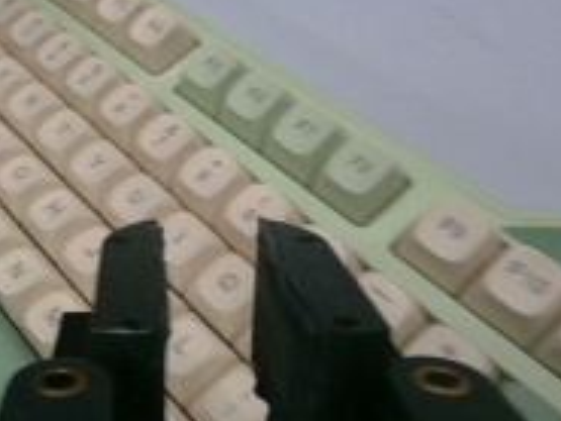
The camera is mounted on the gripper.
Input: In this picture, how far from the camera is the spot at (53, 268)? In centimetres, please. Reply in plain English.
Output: The depth of the spot at (53, 268) is 17.0 cm.
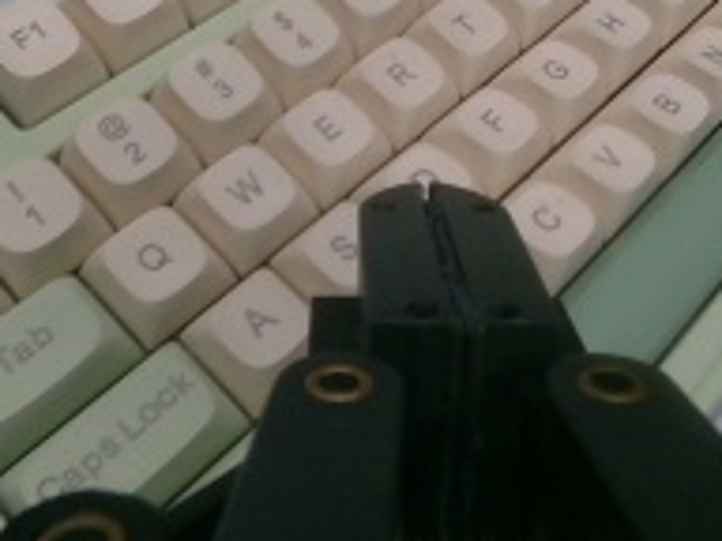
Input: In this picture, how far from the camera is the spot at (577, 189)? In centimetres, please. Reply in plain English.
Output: The depth of the spot at (577, 189) is 14.3 cm.
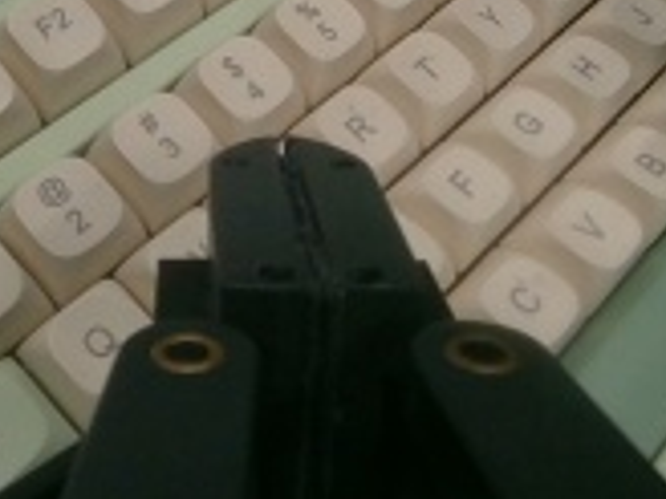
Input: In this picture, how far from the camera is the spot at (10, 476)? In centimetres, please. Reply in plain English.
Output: The depth of the spot at (10, 476) is 11.3 cm.
